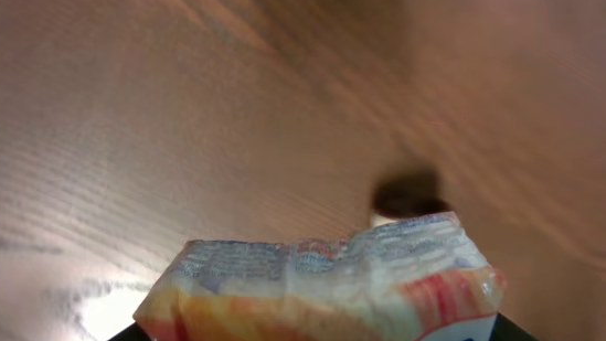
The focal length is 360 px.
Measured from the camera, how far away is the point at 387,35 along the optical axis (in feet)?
0.913

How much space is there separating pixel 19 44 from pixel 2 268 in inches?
5.61

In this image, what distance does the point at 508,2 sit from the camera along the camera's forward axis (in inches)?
11.84

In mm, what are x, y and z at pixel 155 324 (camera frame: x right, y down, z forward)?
(-28, 29, 69)

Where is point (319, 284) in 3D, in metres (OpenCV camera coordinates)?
(0.003, 0.022, 0.069)

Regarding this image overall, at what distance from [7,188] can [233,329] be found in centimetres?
24.1

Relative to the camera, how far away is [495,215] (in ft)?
1.109

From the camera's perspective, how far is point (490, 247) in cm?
34.4

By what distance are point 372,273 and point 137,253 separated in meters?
0.234

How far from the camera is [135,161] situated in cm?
24.9

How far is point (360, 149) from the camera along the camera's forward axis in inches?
11.39

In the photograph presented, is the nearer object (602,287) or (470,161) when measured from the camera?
(470,161)

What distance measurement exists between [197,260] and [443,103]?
27.6 cm

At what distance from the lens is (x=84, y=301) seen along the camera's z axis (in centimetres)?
25.7

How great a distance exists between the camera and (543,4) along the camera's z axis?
310 millimetres

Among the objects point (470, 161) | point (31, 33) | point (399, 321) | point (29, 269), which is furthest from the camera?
point (470, 161)

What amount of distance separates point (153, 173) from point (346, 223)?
0.152m

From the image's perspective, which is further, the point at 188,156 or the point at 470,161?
the point at 470,161

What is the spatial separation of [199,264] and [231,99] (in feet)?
0.643

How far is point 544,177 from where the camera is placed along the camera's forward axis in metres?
0.346

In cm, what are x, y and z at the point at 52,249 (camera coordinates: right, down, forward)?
(-16.8, 5.3, 24.6)

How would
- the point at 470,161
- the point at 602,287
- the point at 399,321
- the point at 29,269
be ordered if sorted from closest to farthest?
the point at 399,321 < the point at 29,269 < the point at 470,161 < the point at 602,287

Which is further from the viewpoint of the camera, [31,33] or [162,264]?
[162,264]
